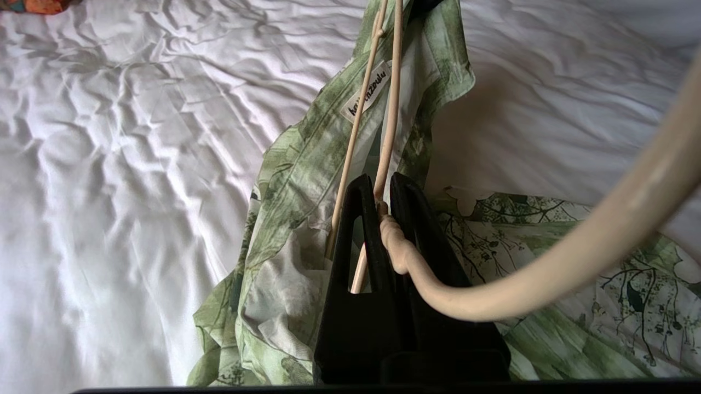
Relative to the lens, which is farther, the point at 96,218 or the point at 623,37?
the point at 623,37

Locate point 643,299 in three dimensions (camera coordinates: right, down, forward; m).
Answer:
(0.256, 0.081, 0.303)

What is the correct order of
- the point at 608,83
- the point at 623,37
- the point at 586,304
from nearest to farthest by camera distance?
the point at 586,304, the point at 608,83, the point at 623,37

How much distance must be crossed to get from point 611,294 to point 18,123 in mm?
702

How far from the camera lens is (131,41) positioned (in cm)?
56.1

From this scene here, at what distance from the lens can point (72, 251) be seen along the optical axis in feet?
1.180

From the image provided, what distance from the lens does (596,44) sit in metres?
0.483

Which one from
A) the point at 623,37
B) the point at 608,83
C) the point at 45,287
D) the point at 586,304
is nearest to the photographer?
the point at 586,304

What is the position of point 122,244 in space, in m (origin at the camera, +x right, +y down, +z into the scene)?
(-0.233, 0.041, 0.362)

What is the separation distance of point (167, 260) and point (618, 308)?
417mm

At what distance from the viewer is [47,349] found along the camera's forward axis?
1.018 feet

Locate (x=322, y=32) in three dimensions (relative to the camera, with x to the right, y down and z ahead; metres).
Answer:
(-0.040, -0.263, 0.533)

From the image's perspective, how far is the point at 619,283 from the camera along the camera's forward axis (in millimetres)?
308

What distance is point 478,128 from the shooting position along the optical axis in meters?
0.419

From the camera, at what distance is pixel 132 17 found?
0.594 metres

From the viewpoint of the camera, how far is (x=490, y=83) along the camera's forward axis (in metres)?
0.456

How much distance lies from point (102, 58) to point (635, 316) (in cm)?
74.4

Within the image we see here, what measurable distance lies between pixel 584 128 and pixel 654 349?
9.55 inches

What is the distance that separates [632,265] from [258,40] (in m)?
0.547

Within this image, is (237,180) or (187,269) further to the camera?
(237,180)

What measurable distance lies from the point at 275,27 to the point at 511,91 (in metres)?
0.363

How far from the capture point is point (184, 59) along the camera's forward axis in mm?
524

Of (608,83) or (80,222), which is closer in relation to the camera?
(80,222)
